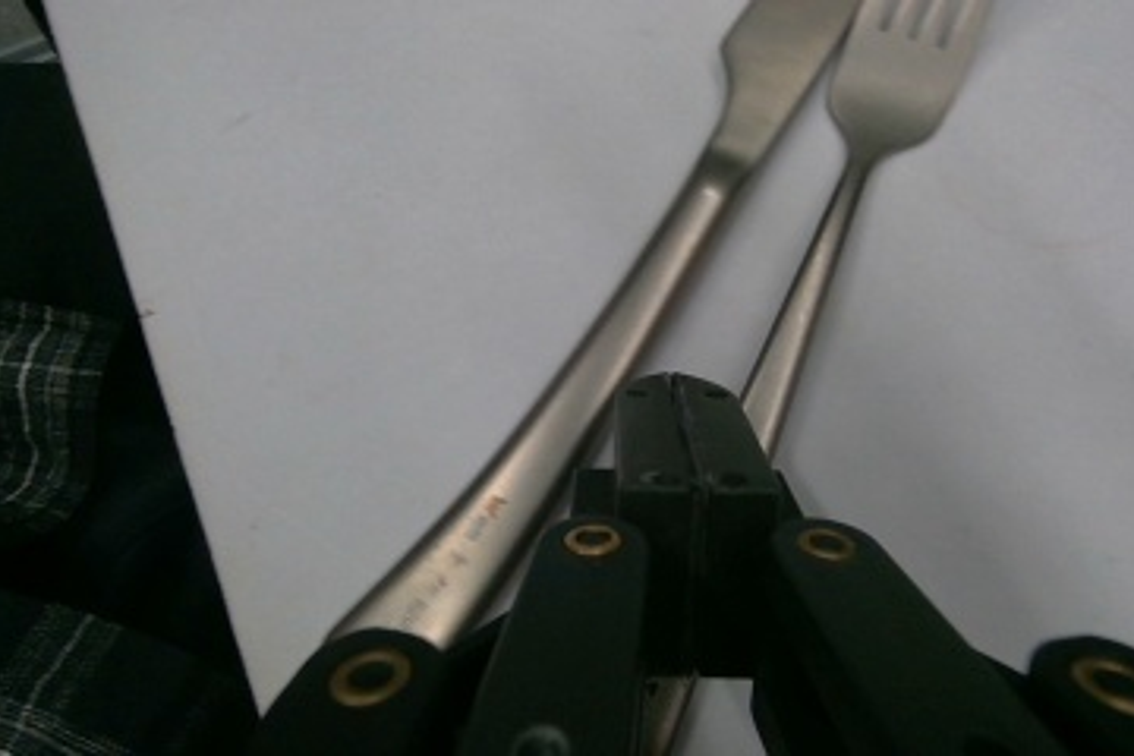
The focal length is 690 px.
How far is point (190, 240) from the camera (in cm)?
13.8
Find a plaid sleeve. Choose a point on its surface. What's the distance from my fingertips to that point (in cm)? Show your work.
Where the fingertips would meet: pixel (655, 417), depth ≈ 11.2 cm
Plaid sleeve: pixel (11, 411), depth ≈ 20.4 cm
Ahead = object depth - fingertip depth = 20.4 - 11.2 = 9.2 cm
Right of the fingertips ≈ -18.6 cm
Down from the fingertips ≈ 0.3 cm
Straight-line distance = sqrt(ahead^2 + right^2 + down^2) = sqrt(9.2^2 + (-18.6)^2 + 0.3^2) = 20.8 cm
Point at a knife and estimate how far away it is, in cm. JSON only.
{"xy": [691, 237], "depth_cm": 12.3}
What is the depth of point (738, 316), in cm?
12.3
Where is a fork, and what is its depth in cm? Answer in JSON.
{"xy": [880, 80], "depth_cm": 13.3}
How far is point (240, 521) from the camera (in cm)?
11.7
